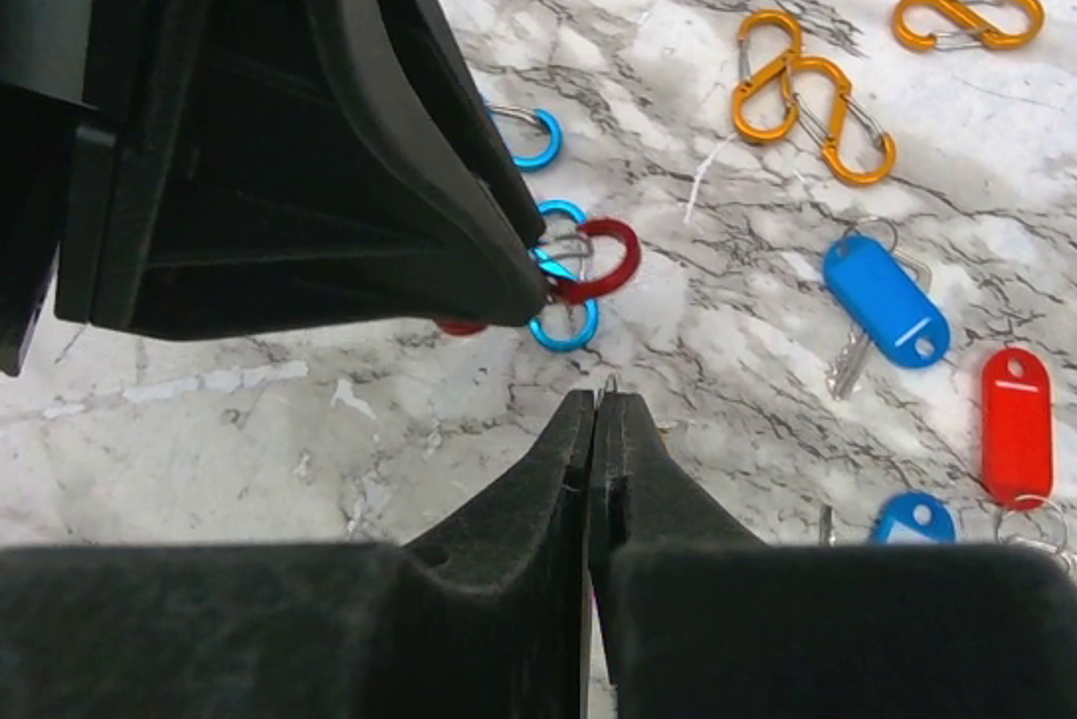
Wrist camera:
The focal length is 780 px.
The red-tagged key seen at (x=1018, y=474) has a width of 2 cm.
The true width of the blue-tagged key seen at (x=864, y=276) is 2 cm.
The red-tagged key seen at (x=1018, y=474) sits 23 cm from the camera.
The longest visible dimension of the red-tagged key seen at (x=1018, y=474) is 5 cm.
The estimated depth of the blue-tagged key seen at (x=864, y=276) from the camera is 25 cm.
